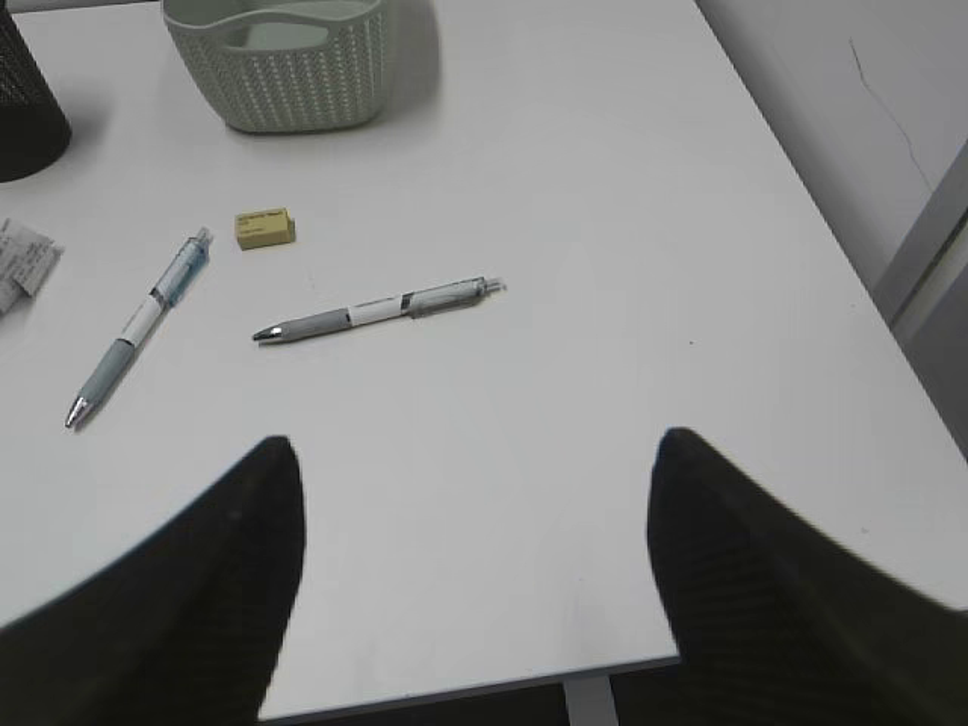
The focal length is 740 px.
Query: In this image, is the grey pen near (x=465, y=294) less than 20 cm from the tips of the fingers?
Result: nope
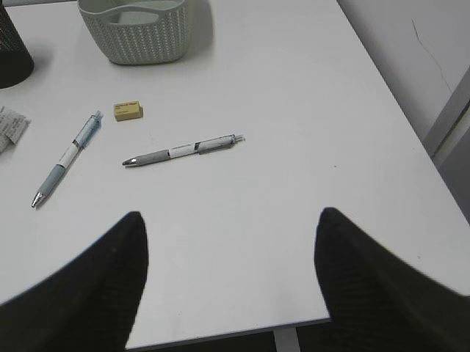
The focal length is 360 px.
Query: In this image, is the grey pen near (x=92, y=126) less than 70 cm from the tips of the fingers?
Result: yep
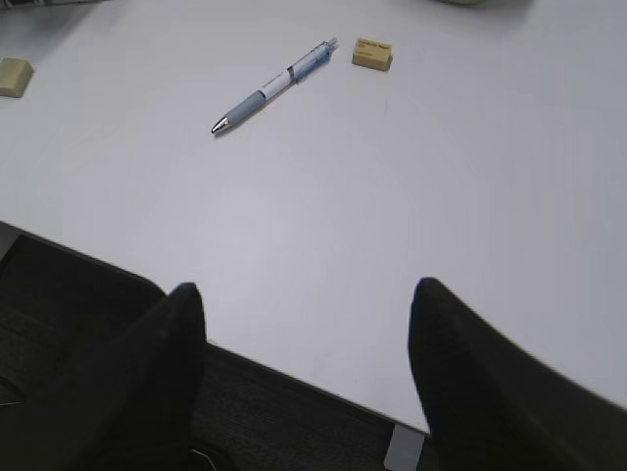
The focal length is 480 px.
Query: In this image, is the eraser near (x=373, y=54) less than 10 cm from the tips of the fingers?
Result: nope
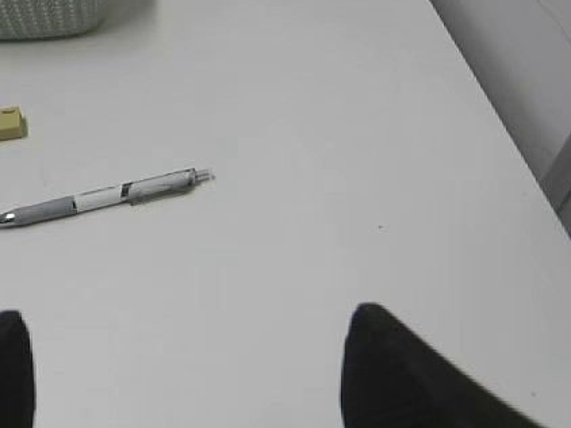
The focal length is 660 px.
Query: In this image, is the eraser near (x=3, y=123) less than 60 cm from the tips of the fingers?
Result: yep
